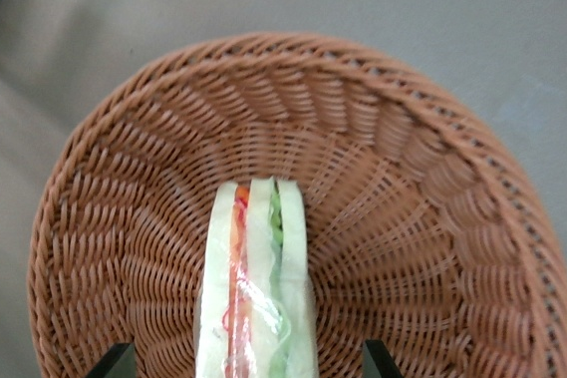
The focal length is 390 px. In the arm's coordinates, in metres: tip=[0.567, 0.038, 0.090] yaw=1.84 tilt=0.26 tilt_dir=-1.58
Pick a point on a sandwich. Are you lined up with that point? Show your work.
Sandwich: pixel (252, 320)
Where the gripper would land: (248, 325)
Offset right in the picture ~ 0.001 m
Offset up in the picture ~ 0.002 m
Picture right, in the arm's axes = (cos(yaw), sin(yaw)) = (cos(1.84), sin(1.84)) = (-0.266, 0.964)
Picture up, in the arm's axes = (-sin(yaw), cos(yaw)) = (-0.964, -0.266)
Move = offset right * picture right + offset up * picture up = 0.001 * (-0.266, 0.964) + 0.002 * (-0.964, -0.266) = (-0.002, 0.000) m
Target = tip + move = (0.567, 0.038) + (-0.002, 0.000) = (0.565, 0.038) m
Distance to move = sqrt((-0.002)**2 + 0.000**2) = 0.002 m
Lined up (within 0.02 m)? 0.002 < 0.02, so yes
